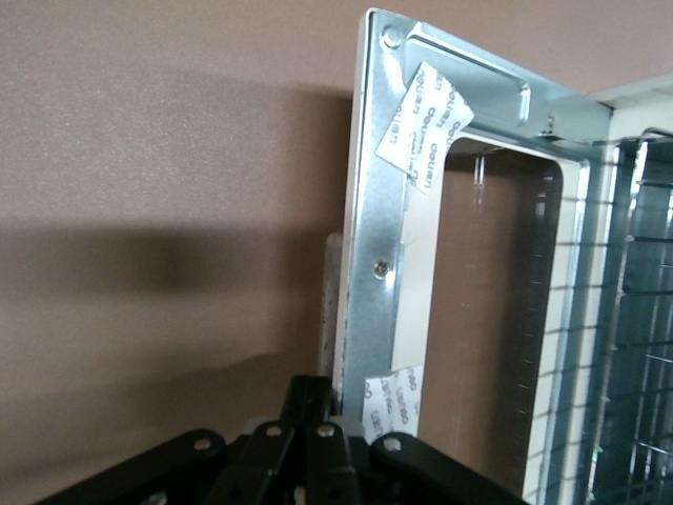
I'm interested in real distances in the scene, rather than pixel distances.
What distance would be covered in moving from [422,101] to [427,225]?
0.043 meters

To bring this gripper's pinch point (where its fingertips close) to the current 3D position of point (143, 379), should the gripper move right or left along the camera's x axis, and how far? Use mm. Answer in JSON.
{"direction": "left", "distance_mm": 76}

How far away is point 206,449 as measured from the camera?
10.0cm

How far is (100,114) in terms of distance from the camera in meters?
0.158

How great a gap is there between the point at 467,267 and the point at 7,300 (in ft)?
0.722

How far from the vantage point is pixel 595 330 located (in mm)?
224

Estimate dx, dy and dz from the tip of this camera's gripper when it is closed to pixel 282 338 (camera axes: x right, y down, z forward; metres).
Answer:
(-0.019, -0.012, 0.044)

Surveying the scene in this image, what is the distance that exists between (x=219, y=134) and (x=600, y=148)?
18.9 centimetres

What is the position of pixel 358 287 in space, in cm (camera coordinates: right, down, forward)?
(0.6, 1.1, 13.5)

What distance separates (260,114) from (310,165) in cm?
3.3

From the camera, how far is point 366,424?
0.140m

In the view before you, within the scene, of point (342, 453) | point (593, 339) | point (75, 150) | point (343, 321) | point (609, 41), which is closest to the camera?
point (342, 453)

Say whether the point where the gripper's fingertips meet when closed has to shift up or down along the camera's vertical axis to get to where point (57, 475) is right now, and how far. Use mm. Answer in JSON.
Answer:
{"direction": "down", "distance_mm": 38}

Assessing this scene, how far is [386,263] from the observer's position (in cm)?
13.8

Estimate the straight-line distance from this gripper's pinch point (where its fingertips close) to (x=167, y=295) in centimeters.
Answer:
7.7

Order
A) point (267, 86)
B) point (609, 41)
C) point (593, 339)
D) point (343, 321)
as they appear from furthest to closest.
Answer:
point (609, 41), point (593, 339), point (267, 86), point (343, 321)

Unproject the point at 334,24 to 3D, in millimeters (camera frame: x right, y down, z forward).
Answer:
(-3, -109, 192)

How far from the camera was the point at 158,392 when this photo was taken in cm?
17.8

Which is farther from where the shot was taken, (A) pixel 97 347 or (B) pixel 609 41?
(B) pixel 609 41

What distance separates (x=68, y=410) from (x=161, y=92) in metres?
0.137

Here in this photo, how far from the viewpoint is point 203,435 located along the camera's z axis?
0.105 metres

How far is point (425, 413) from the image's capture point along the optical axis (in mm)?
240

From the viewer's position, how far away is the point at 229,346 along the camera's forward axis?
0.189 metres

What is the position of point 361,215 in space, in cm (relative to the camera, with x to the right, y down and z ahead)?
(0.7, -1.2, 13.3)

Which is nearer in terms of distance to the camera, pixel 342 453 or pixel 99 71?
pixel 342 453

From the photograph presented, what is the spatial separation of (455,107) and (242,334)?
0.440ft
